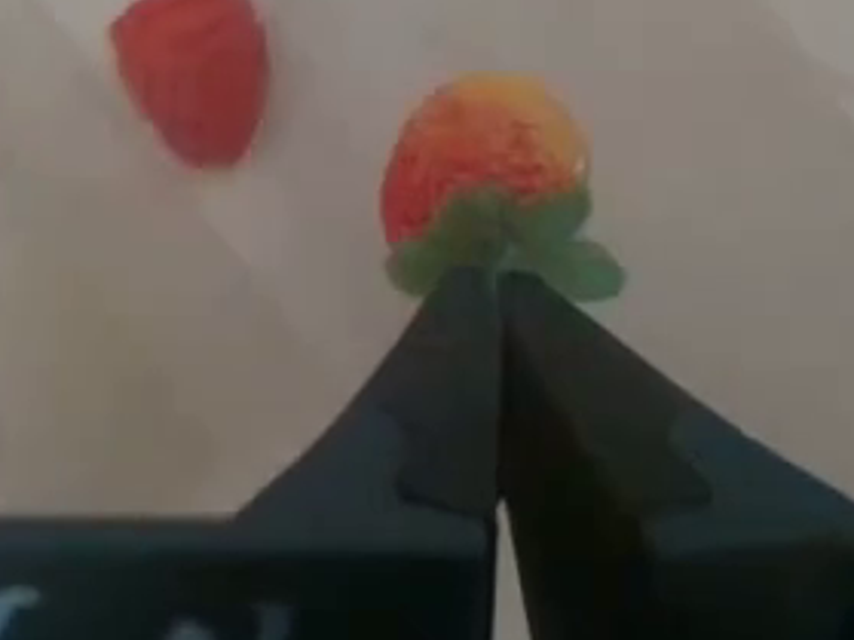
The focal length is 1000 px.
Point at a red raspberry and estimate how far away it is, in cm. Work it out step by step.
Position in the image: (194, 68)
Endpoints: (129, 93), (269, 61)
Span in pixels = sqrt((269 - 129)^2 + (93 - 61)^2) = 144 px
True span ≈ 2.1 cm
Distance = focal length * true span / span in pixels = 1000 * 2.1 / 144 = 14.6 cm
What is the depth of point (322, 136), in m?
0.157
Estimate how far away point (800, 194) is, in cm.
16.2
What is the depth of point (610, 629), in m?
0.063
